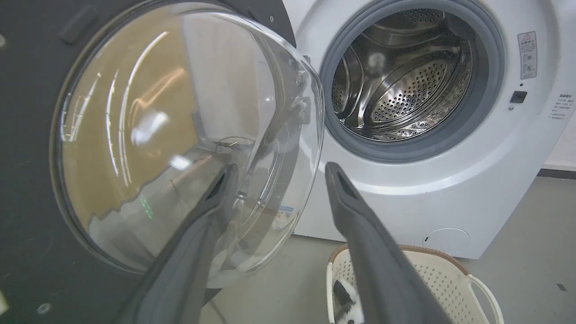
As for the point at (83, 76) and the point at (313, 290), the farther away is the point at (313, 290).
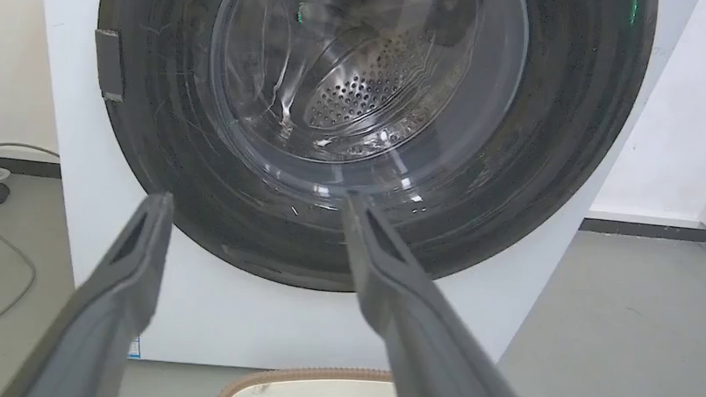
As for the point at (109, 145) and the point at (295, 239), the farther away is the point at (295, 239).
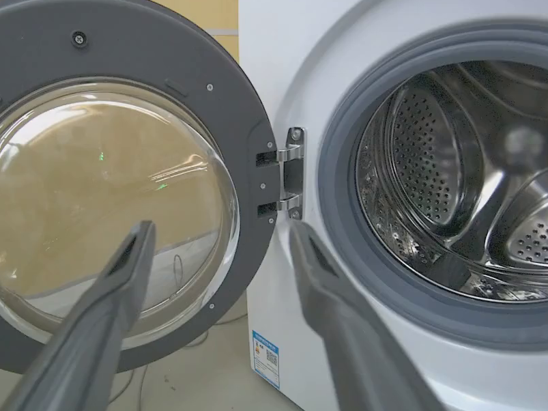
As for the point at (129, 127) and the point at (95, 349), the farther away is the point at (129, 127).
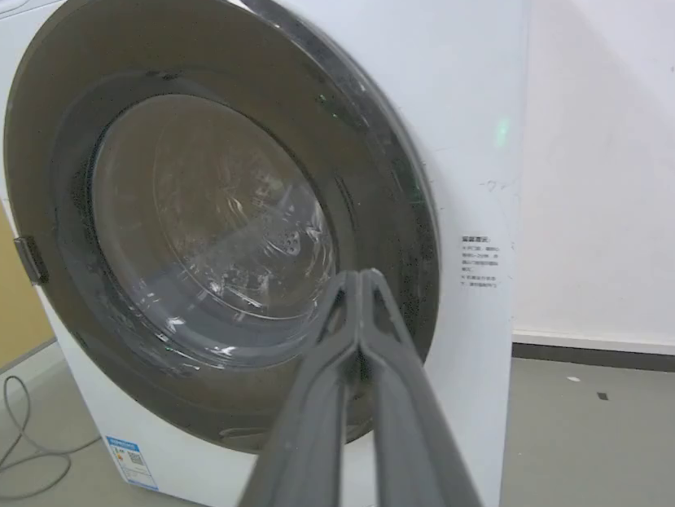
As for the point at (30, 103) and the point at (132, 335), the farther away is the point at (132, 335).
